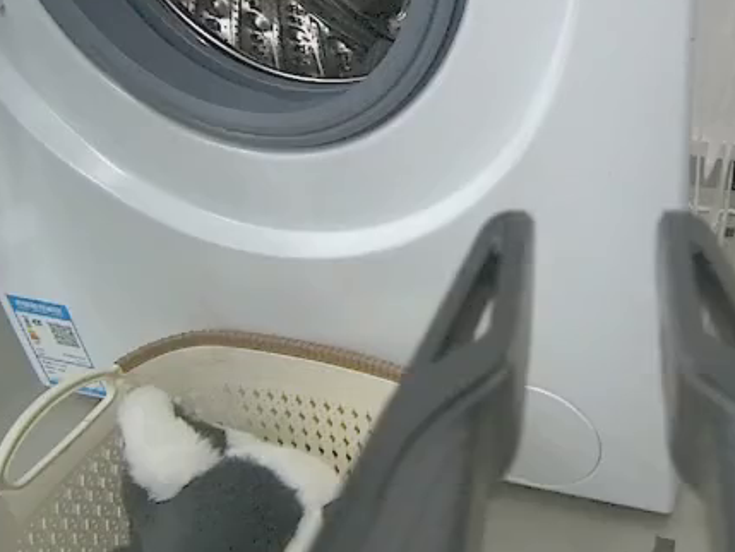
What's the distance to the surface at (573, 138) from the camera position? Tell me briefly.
Roughly 47.9 cm from the viewpoint.
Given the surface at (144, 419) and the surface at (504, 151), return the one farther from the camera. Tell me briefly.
The surface at (144, 419) is deeper.
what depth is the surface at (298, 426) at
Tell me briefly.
I'd estimate 72.2 cm.
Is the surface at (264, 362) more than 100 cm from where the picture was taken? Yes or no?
no
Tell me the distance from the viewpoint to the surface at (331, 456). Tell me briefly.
Roughly 72.9 cm.
